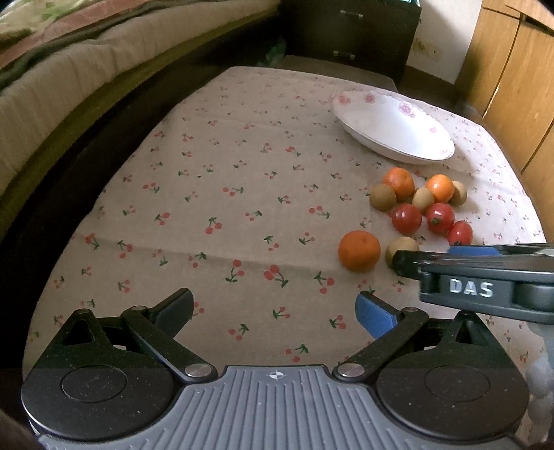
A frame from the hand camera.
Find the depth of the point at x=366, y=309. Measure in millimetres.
117 mm.

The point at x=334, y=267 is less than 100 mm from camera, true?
Nope.

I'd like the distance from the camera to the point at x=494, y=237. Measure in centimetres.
23.6 cm.

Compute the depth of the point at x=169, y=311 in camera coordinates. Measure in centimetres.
10.7 cm.

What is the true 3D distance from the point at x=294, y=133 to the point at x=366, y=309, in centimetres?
24.6 cm.

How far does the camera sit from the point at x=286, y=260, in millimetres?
201 mm.

